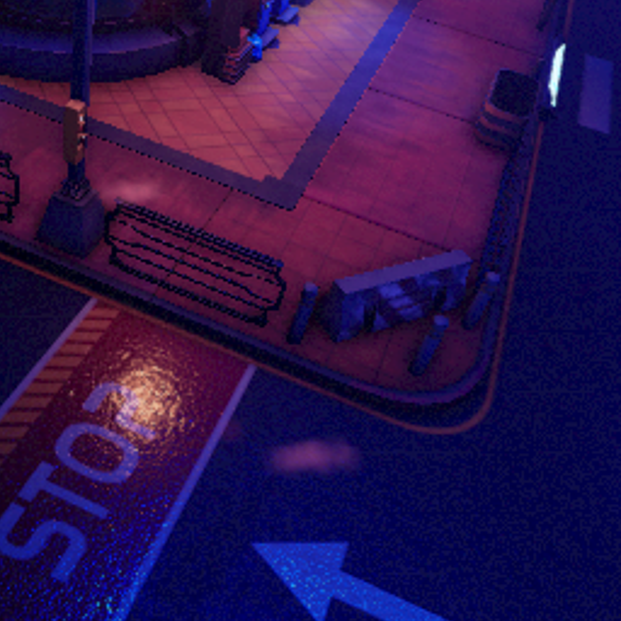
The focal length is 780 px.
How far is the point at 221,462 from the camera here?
9905 millimetres

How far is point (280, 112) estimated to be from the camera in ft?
53.4

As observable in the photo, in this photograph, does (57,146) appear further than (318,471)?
Yes

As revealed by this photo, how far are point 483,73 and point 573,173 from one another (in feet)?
12.9

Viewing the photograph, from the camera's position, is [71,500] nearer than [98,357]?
Yes

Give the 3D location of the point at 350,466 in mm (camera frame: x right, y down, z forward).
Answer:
(465, 2060, 10407)

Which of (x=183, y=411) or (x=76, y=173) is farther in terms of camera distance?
(x=76, y=173)

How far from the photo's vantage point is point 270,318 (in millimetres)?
11746

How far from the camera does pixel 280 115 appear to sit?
16199 mm

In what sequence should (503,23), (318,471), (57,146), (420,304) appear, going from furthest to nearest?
(503,23) → (57,146) → (420,304) → (318,471)

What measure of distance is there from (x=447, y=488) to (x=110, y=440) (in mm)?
4468

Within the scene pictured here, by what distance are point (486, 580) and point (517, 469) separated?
192 cm

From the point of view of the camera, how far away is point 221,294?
467 inches

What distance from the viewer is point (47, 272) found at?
1151cm

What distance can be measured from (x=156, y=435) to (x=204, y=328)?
79.1 inches

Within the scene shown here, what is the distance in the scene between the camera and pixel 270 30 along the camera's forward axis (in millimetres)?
18783

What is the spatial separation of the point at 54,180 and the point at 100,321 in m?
3.25

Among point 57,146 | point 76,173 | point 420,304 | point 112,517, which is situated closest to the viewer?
point 112,517

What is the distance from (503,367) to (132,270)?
5.95 m

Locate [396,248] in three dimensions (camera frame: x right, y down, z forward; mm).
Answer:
(1410, -1080, 13820)

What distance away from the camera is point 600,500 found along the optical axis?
11122 millimetres

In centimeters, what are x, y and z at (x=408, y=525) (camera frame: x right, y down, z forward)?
(116, 269, 999)

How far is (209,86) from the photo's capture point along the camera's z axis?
16414 mm
